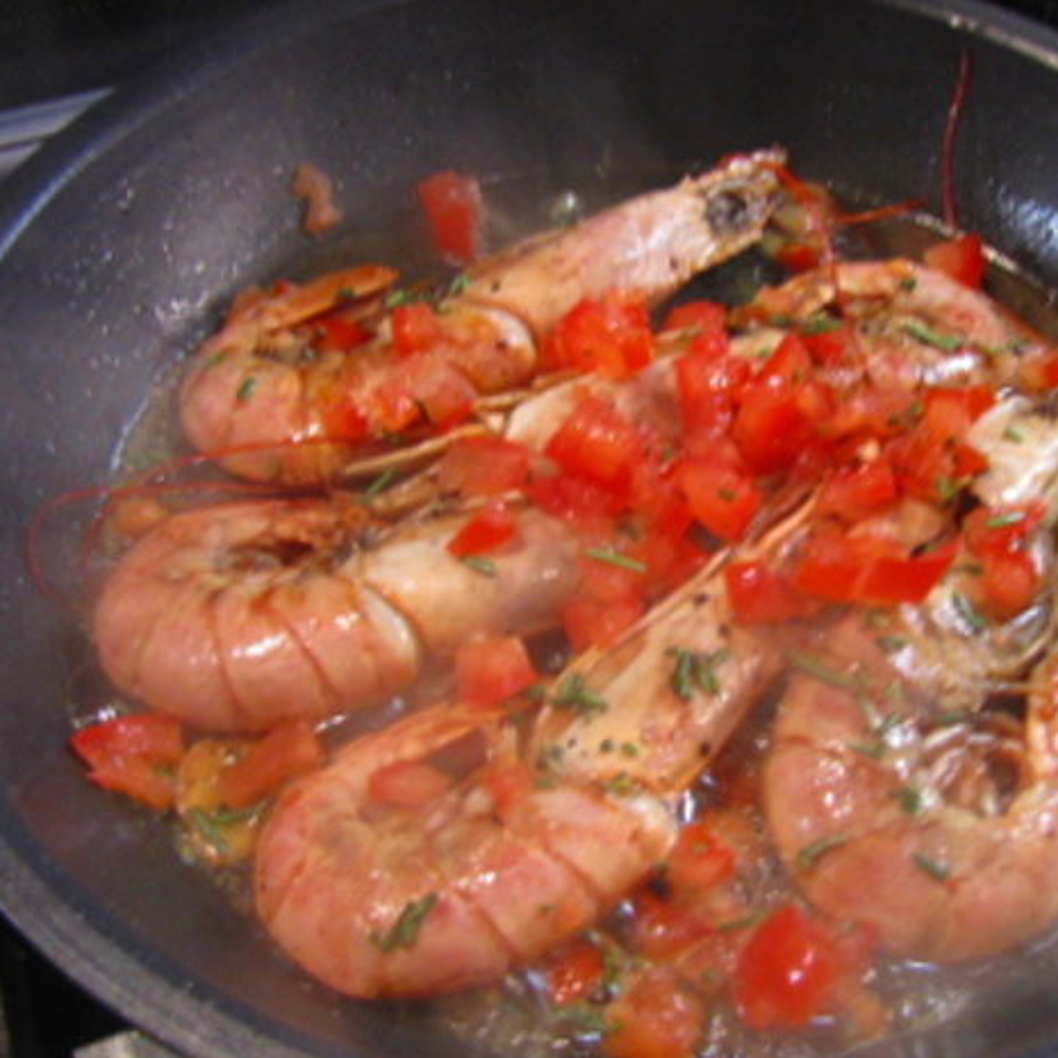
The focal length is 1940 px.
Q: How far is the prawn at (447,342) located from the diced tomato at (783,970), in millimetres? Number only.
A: 135
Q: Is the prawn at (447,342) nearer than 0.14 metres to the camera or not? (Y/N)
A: N
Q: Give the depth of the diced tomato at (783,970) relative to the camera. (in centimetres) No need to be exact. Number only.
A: 29
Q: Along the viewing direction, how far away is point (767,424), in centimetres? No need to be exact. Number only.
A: 34
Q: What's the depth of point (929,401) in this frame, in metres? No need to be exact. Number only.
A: 0.34
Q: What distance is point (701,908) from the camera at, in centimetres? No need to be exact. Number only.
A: 30
